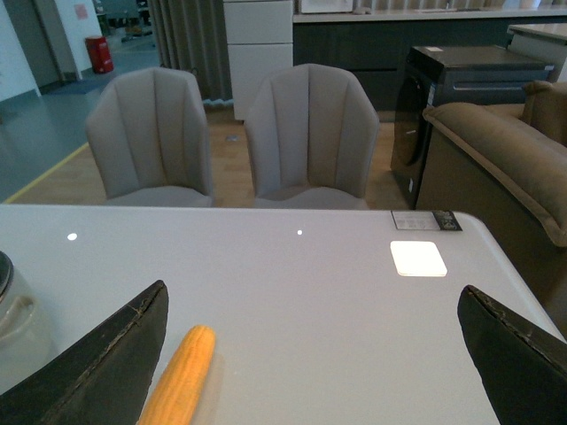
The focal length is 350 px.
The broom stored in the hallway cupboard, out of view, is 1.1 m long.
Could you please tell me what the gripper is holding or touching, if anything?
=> Nothing at all
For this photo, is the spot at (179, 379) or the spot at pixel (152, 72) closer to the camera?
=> The spot at (179, 379).
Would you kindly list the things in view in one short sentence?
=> There is a white table with a long orange object on it, two grey chairs, a brown sofa, a dark appliance, a red cylinder and cabinets.
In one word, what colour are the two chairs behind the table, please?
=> Grey
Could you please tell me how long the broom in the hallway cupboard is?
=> The broom is 1.1 m long.
